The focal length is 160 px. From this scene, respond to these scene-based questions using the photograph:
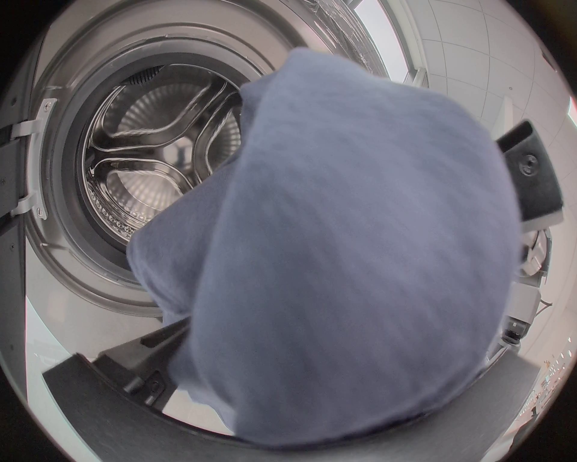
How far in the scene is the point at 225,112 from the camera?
0.34m

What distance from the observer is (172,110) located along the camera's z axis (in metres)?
0.26

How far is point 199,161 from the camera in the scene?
0.37m

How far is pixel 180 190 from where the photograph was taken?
1.266 ft

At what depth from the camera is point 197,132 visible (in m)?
0.32

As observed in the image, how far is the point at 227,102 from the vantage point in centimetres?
32.6

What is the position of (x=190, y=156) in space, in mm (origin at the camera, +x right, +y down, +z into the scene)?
(-257, -197, 347)

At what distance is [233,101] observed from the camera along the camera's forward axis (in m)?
0.33

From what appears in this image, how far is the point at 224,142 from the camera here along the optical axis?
0.39 metres

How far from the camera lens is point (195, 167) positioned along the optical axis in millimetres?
370
